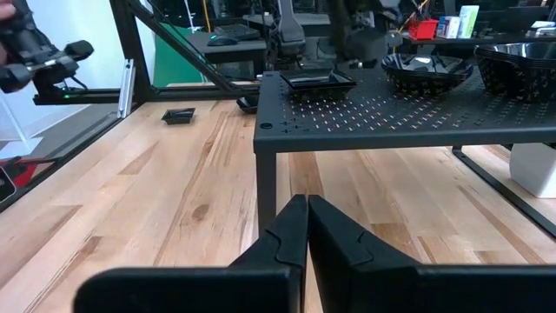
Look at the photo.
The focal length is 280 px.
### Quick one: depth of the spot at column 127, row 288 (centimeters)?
around 3.5 centimeters

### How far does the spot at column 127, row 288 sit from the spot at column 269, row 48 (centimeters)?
around 68.9 centimeters

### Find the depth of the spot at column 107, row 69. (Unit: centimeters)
around 234.1 centimeters

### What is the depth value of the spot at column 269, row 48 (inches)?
around 26.3 inches

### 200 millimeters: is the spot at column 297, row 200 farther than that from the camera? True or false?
false

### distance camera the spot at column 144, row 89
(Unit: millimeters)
around 688 millimeters

